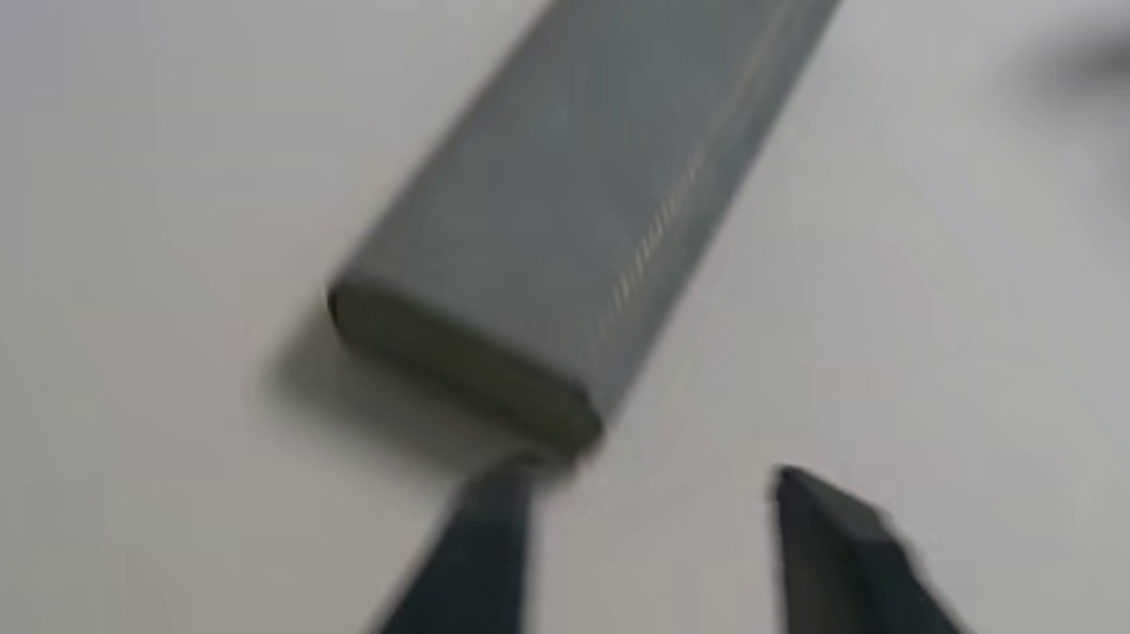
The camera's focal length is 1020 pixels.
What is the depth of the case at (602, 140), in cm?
21.6
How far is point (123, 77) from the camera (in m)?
0.235
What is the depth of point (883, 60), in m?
0.272
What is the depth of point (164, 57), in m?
0.239
